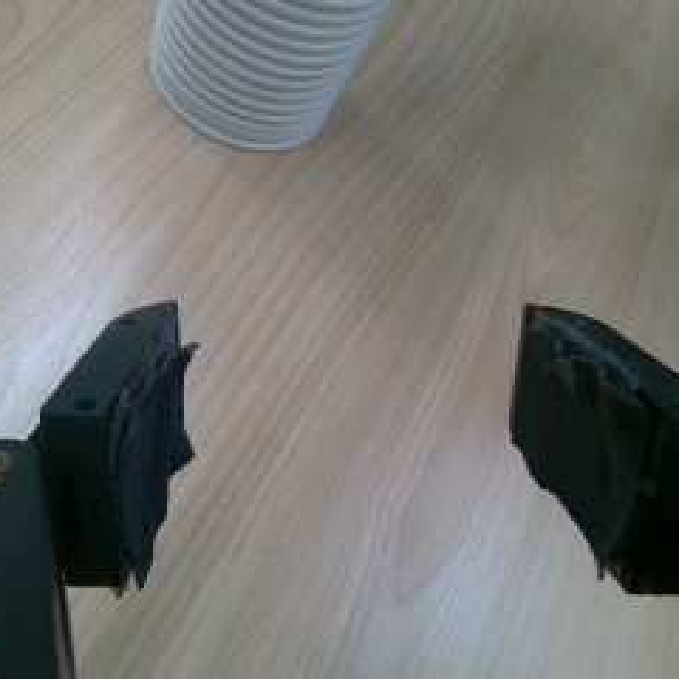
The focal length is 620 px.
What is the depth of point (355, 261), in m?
0.226
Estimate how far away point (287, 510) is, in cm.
18.1
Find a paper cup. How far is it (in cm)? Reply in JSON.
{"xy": [253, 57], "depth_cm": 19.3}
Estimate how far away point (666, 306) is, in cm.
27.7
